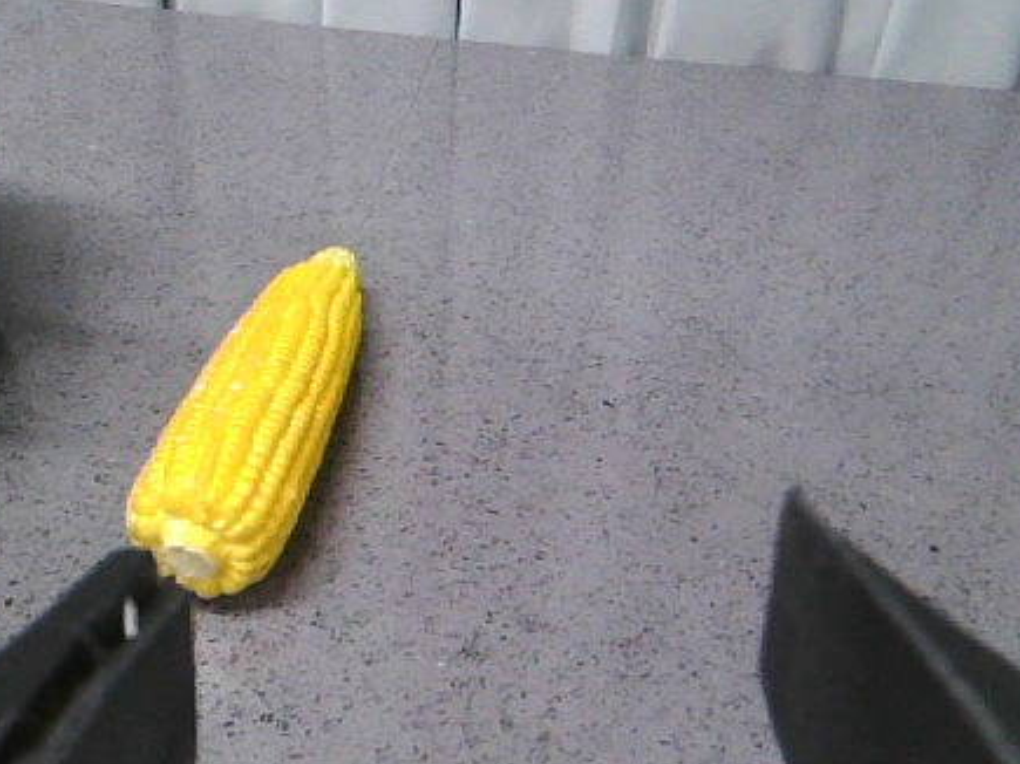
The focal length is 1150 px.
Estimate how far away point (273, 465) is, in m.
0.363
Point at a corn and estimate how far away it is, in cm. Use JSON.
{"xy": [226, 479], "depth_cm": 34.8}
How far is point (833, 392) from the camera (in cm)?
47.1
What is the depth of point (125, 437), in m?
0.430
